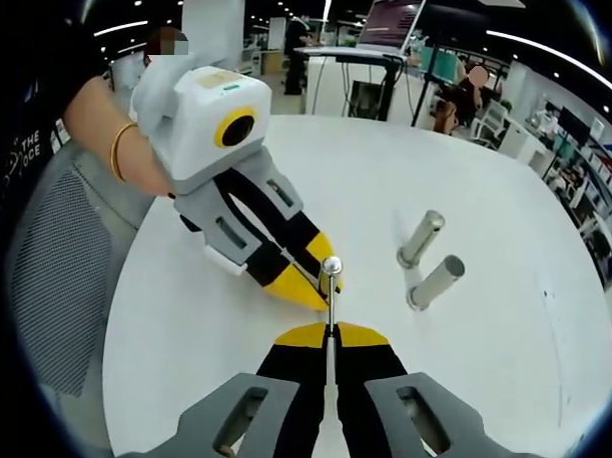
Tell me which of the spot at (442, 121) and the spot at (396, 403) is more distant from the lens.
the spot at (442, 121)
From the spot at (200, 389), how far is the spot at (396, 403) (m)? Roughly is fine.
approx. 0.16 metres
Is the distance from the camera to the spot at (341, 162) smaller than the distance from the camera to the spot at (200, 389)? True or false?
false
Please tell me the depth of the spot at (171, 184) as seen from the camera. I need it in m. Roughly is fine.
approx. 0.12 metres
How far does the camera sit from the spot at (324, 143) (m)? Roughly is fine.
approx. 0.36 metres
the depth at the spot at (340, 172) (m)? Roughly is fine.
approx. 0.30 metres
